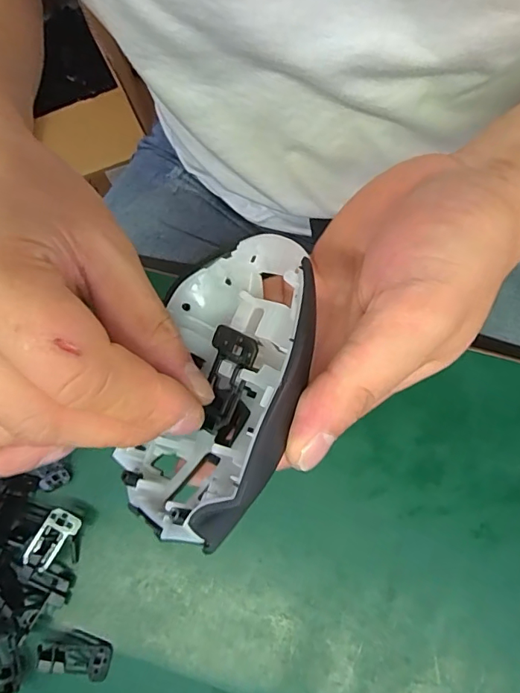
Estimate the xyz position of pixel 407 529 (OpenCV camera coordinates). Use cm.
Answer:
(9.5, 11.7, 30.4)

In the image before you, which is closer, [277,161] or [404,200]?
[404,200]

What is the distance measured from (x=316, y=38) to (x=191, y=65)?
79 millimetres

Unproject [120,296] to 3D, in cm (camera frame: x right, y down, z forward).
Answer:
(-5.0, -1.8, 16.9)

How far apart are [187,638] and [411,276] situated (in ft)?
0.876

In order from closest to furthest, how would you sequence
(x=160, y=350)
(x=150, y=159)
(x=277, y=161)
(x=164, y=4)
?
(x=160, y=350), (x=164, y=4), (x=277, y=161), (x=150, y=159)

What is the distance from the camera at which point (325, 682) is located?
0.939ft

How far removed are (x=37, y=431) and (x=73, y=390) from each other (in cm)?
2.8

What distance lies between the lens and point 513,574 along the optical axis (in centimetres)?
29.6

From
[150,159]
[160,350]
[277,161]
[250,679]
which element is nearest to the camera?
[160,350]

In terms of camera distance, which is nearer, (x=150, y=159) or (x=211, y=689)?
(x=211, y=689)

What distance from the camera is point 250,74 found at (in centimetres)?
27.5

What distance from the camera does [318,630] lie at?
0.294 metres

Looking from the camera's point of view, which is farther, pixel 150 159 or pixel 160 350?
pixel 150 159

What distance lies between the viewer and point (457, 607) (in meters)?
0.292

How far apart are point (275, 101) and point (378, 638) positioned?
0.336 m

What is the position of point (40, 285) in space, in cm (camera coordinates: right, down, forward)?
(-6.2, -1.7, 13.5)

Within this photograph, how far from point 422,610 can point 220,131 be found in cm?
33.4

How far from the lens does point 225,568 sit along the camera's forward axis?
0.307 meters

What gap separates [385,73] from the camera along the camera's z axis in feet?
0.821

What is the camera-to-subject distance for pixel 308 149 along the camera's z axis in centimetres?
32.1

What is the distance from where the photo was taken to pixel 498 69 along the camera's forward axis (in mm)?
250

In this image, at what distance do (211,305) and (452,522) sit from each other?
0.218 meters
